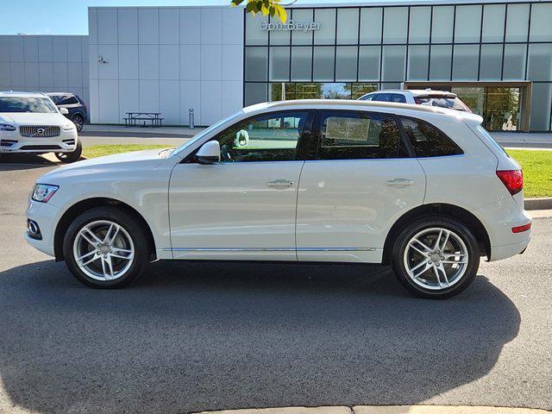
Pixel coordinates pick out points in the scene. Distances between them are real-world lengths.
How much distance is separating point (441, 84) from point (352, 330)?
28.6 metres

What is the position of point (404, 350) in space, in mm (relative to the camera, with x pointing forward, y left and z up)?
(4133, -919, -1031)

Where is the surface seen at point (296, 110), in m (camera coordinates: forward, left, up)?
(5.40, -0.19, 0.90)

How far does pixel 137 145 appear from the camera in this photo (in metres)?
18.5

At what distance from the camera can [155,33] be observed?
3334cm

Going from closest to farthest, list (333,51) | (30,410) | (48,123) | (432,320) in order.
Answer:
(30,410) < (432,320) < (48,123) < (333,51)

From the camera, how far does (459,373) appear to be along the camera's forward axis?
3766 mm

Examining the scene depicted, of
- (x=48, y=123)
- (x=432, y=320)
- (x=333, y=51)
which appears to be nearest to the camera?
(x=432, y=320)

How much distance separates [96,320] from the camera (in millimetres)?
4680

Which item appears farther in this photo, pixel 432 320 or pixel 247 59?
pixel 247 59

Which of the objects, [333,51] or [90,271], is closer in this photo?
[90,271]

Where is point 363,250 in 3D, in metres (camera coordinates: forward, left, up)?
(5.20, -0.79, -0.39)

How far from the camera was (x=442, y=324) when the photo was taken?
468 cm

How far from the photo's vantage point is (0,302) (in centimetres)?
509

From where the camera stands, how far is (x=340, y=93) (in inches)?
1258

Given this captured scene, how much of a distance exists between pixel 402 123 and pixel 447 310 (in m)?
1.72

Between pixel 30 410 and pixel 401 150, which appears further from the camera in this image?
pixel 401 150

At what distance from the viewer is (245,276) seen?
6.05 meters

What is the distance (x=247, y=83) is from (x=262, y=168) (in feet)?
94.5

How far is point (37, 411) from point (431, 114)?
4038 millimetres

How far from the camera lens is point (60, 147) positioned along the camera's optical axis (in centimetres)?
1478

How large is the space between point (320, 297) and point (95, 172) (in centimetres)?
240

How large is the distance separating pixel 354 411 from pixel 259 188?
7.98 ft
